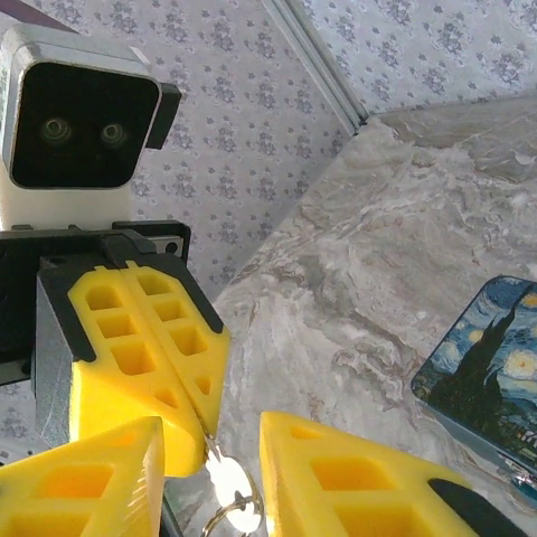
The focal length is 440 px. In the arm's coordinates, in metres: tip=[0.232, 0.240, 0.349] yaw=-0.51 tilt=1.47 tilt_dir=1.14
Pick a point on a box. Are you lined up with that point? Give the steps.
Box: at (502, 375)
Spot straight below the gripper: (254, 466)
Gap right in the picture ≈ 0.068 m
Gap up in the picture ≈ 0.159 m
Picture right, in the arm's axes = (cos(yaw), sin(yaw)) = (cos(-0.51), sin(-0.51)) = (0.873, -0.488)
Picture up, in the arm's axes = (-sin(yaw), cos(yaw)) = (0.488, 0.873)
Move = gap right × picture right + gap up × picture up = 0.068 × (0.873, -0.488) + 0.159 × (0.488, 0.873) = (0.137, 0.106) m
New position = tip + move = (0.232, 0.240) + (0.137, 0.106) = (0.369, 0.346) m
Length of the move = √(0.137² + 0.106²) = 0.173 m
Lined up (within 0.02 m)? 0.173 ≥ 0.02, so no
